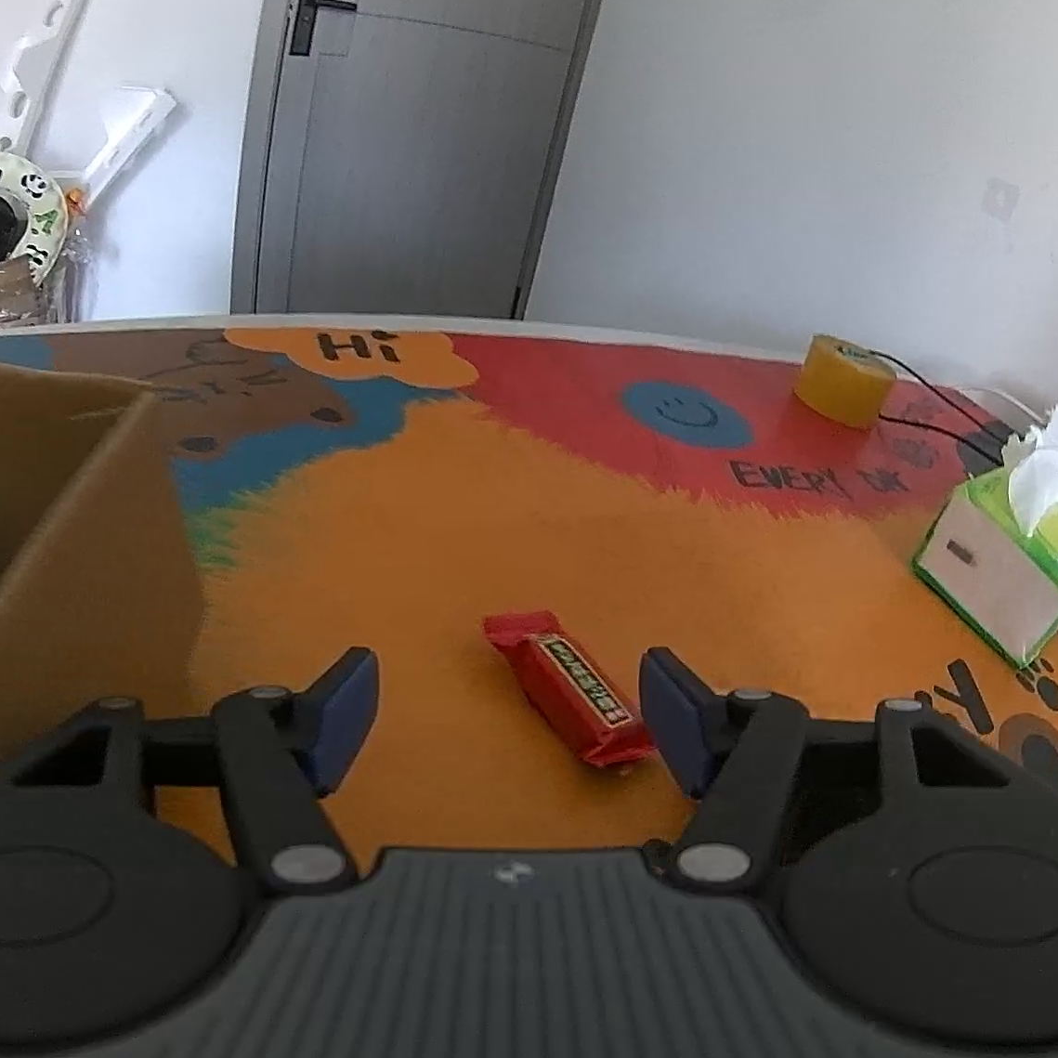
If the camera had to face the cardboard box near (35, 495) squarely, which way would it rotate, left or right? left
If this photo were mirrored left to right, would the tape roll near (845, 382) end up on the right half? no
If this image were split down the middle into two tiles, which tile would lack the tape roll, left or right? left
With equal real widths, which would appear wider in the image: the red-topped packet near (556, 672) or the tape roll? the red-topped packet
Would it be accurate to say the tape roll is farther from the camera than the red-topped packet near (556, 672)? yes
